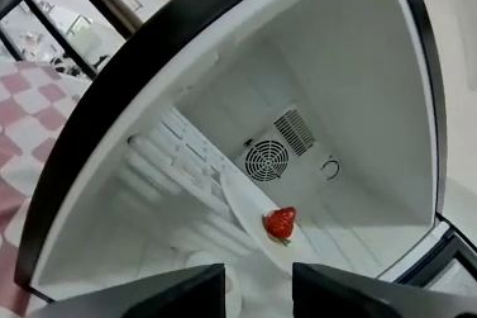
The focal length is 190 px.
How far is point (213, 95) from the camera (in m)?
0.274
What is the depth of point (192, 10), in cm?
6.6
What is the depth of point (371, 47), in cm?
13.2
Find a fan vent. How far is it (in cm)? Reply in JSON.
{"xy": [267, 160], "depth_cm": 33.8}
